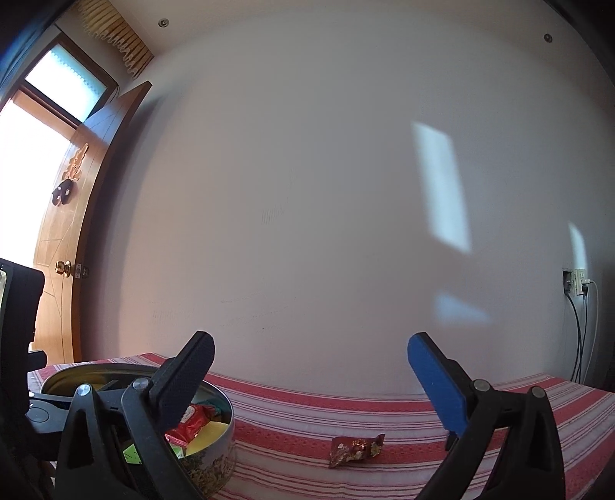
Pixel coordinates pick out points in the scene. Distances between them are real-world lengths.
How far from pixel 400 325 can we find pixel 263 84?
917mm

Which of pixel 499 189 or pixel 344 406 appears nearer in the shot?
pixel 344 406

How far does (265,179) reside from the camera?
0.601 meters

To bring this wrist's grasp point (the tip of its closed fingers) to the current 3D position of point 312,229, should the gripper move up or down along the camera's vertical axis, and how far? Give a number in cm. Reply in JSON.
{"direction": "up", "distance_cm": 12.3}

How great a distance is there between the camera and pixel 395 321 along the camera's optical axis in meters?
0.491

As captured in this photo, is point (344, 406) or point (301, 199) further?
point (301, 199)

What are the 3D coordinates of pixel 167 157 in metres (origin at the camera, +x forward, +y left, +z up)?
(0.693, 0.530, 0.399)

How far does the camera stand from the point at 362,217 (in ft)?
1.777

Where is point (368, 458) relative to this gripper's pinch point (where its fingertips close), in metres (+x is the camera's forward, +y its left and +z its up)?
(0.090, -0.072, -0.207)

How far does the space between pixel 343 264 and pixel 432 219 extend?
249mm

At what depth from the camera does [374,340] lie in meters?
0.491

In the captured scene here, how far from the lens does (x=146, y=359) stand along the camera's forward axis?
0.496 meters

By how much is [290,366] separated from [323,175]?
1.554 feet

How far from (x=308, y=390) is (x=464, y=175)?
0.683 meters

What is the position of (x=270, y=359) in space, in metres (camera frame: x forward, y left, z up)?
(0.521, 0.095, -0.218)

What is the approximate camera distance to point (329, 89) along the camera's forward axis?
631 millimetres

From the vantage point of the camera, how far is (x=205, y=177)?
63.8cm

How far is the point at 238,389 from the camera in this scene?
446 mm

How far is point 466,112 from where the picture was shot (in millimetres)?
546

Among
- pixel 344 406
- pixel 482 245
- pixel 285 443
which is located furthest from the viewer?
pixel 482 245

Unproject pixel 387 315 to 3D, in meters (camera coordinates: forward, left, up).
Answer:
(0.496, -0.169, -0.108)

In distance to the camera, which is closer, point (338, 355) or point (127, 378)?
point (127, 378)

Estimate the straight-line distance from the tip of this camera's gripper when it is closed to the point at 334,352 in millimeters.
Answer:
406

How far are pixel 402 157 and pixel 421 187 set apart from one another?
0.319 feet

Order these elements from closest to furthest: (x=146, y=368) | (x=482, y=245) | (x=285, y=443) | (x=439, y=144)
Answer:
1. (x=285, y=443)
2. (x=146, y=368)
3. (x=482, y=245)
4. (x=439, y=144)

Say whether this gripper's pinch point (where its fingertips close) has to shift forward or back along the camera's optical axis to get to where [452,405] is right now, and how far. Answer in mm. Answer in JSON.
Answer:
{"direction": "back", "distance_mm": 68}

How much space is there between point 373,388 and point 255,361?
282 millimetres
